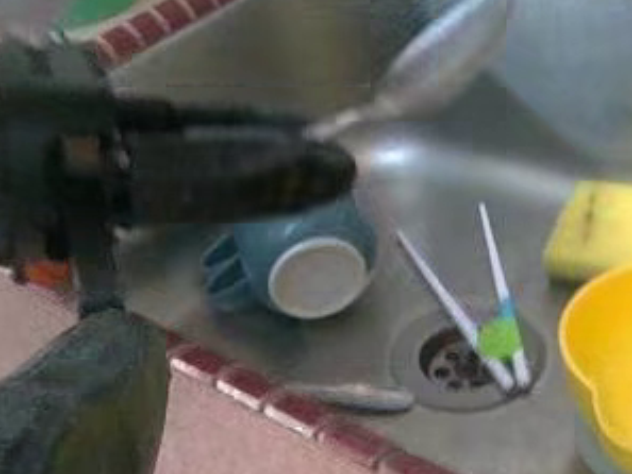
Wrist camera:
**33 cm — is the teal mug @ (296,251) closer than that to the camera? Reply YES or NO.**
NO

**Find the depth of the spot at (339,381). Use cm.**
45.5

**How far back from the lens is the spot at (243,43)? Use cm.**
51.8

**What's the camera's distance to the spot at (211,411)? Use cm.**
23.4

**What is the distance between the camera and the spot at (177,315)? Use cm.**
50.2

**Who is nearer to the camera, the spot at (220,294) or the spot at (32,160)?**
spot at (32,160)

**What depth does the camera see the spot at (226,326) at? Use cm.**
49.2

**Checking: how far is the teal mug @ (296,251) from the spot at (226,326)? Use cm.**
7.2

